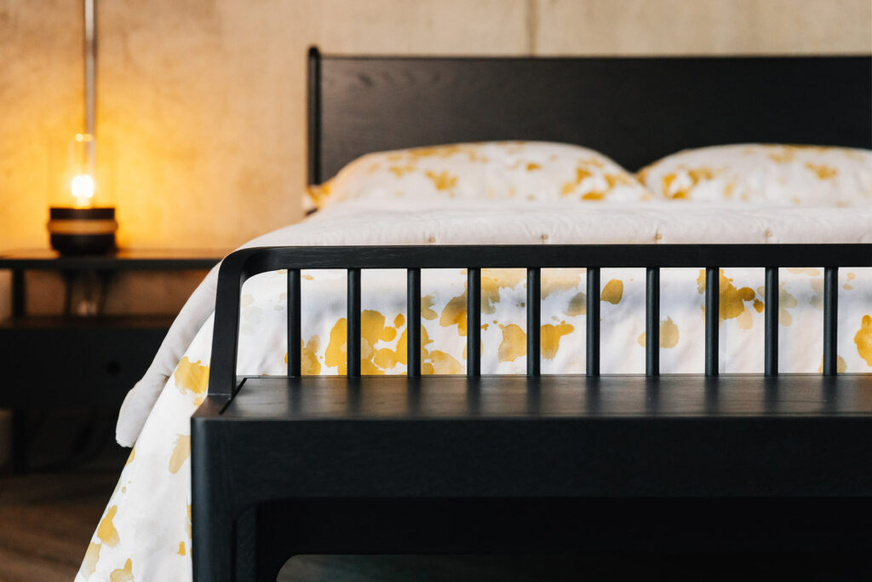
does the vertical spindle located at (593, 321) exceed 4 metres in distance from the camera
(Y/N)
N
